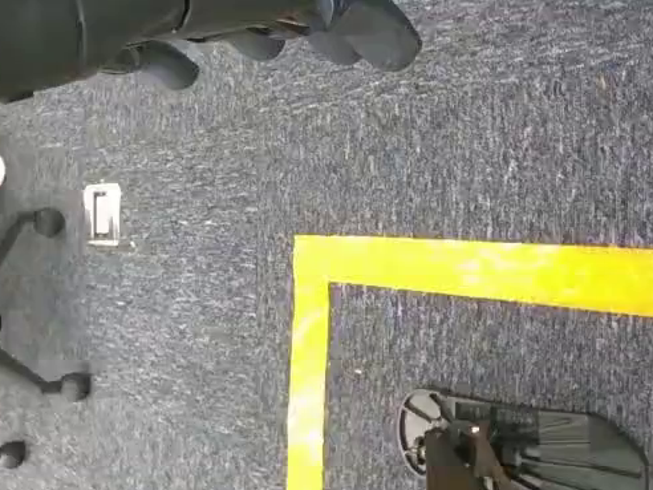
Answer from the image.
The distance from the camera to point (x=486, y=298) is 61.3 cm.
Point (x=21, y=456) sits 128.3 cm from the camera.
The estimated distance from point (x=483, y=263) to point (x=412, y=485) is 27.1 cm.
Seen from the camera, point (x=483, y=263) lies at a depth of 61.5 cm.
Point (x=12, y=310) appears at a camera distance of 131.1 cm.
